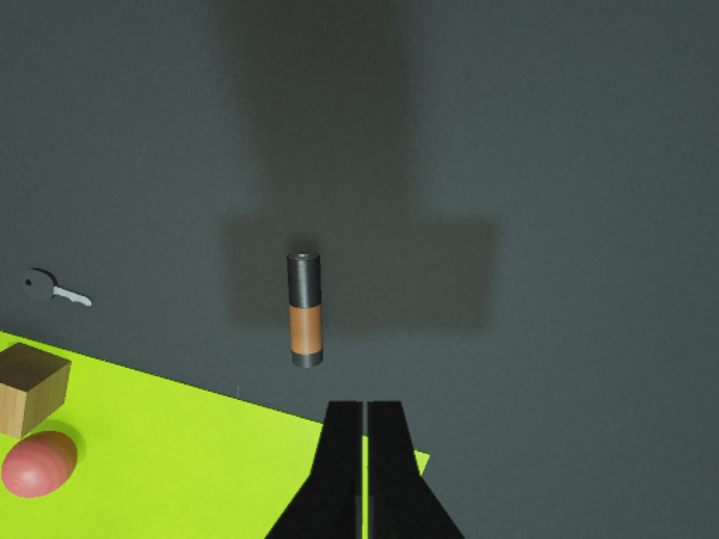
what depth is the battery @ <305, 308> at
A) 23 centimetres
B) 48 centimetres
A) 23 centimetres
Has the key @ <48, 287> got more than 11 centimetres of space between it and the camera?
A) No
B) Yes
B) Yes
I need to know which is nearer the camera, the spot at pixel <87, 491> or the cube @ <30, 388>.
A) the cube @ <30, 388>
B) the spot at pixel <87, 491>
A) the cube @ <30, 388>
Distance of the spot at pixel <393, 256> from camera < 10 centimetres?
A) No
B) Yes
A) No
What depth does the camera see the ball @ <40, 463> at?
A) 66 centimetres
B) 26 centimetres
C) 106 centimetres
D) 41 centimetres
B) 26 centimetres
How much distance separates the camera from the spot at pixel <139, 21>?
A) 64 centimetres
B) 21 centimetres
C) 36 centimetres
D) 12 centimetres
B) 21 centimetres
